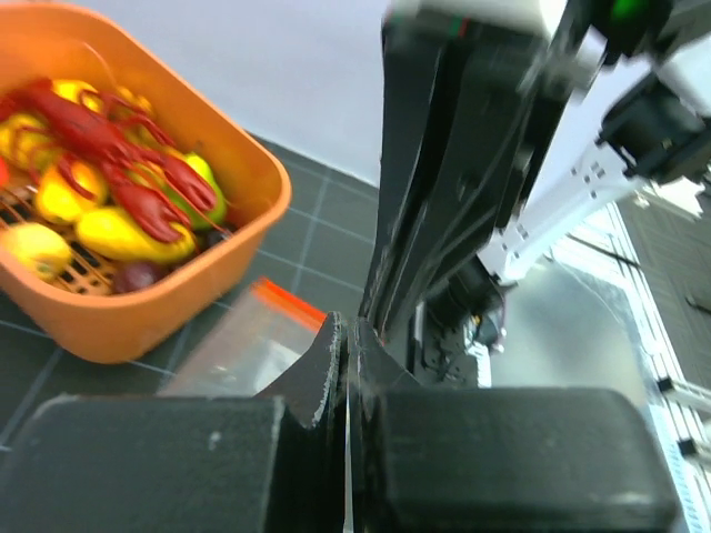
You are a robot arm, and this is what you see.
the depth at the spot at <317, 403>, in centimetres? 7.7 centimetres
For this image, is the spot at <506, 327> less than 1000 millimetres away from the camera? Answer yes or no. yes
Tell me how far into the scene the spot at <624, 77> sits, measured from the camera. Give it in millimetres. 644 millimetres
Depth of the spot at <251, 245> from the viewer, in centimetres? 47.4 centimetres
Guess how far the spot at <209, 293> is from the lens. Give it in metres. 0.481 metres
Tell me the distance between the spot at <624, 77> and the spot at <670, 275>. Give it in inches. 110.3 inches
